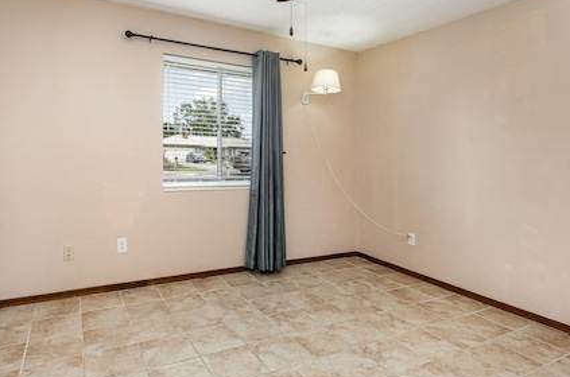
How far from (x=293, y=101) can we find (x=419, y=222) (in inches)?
71.0

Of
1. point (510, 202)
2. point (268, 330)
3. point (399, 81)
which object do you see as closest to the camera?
point (268, 330)

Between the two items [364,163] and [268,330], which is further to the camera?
[364,163]

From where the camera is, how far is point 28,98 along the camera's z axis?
8.23ft

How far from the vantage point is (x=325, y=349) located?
2.27m

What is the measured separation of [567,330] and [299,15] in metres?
3.17

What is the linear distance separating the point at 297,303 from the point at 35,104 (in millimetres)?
2607

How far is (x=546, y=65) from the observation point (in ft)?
9.20

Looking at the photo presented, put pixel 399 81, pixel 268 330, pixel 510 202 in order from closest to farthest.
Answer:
pixel 268 330
pixel 510 202
pixel 399 81

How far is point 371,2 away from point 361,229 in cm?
250

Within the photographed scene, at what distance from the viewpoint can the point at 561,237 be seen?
109 inches

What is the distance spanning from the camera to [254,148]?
3.53 metres

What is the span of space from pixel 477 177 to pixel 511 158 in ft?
0.99

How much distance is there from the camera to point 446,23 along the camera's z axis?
11.3 ft

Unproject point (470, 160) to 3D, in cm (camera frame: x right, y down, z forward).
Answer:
(159, -24, 330)

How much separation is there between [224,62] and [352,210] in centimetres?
227

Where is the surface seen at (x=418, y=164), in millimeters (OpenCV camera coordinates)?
(1308, -239, 3728)

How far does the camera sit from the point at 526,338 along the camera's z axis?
261 cm

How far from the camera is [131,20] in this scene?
2.91 metres

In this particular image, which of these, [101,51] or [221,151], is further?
[221,151]

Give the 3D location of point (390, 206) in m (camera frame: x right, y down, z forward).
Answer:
(1.12, 0.20, 4.03)

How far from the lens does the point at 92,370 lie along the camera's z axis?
1.86m

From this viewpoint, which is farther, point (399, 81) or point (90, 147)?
point (399, 81)
